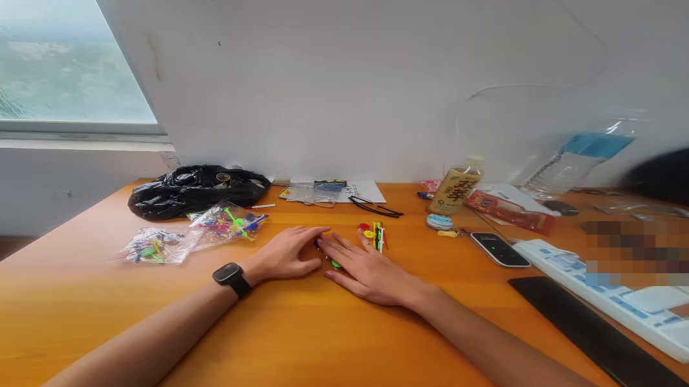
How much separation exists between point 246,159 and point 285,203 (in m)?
0.23

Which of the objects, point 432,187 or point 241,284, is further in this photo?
point 432,187

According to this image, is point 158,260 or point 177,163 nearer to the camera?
point 158,260

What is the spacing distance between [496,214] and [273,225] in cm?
56.8

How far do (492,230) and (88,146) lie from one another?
1194 millimetres

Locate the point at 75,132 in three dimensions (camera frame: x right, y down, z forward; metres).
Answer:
(-0.884, -0.267, 0.501)

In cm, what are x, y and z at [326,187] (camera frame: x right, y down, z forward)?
(-5.6, -2.5, 61.2)

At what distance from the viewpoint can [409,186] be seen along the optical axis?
692 millimetres

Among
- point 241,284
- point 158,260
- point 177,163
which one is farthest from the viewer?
point 177,163

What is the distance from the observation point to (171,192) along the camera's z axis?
1.404 ft

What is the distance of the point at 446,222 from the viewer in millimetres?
527

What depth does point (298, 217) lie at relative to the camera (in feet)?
1.64

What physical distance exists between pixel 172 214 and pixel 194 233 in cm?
10.7

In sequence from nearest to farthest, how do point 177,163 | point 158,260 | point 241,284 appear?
point 241,284
point 158,260
point 177,163

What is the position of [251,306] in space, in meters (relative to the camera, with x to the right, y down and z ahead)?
(-0.137, 0.222, 0.294)

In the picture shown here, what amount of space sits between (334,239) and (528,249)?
378mm

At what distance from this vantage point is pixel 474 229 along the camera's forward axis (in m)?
0.55

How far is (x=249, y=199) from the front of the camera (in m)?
0.49

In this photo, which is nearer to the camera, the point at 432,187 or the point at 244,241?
the point at 244,241

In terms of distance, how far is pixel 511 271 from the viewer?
0.45 m

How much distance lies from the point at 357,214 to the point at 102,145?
2.778ft

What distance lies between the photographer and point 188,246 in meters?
0.37

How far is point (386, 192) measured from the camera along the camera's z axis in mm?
655
